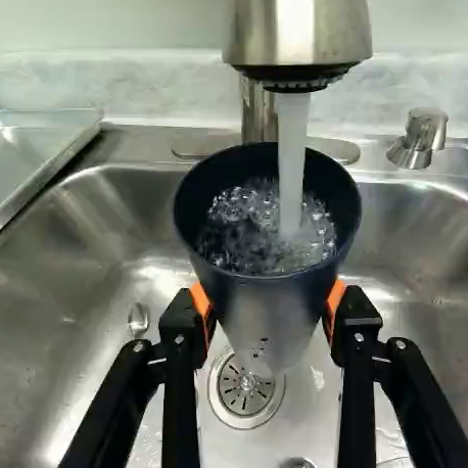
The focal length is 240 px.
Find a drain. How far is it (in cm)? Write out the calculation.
Location: (244, 399)
Edges: (209, 378), (276, 410)
Apparent span = sqrt((276 - 209)^2 + (410 - 378)^2) = 74 px
True span ≈ 10.4 cm
Distance from the camera = focal length * true span / apparent span = 240 * 10.4 / 74 = 33.7 cm
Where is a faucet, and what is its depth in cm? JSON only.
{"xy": [411, 151], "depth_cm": 30.5}
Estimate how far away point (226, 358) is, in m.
0.38
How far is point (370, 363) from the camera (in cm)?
11.0
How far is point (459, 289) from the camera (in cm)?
29.9
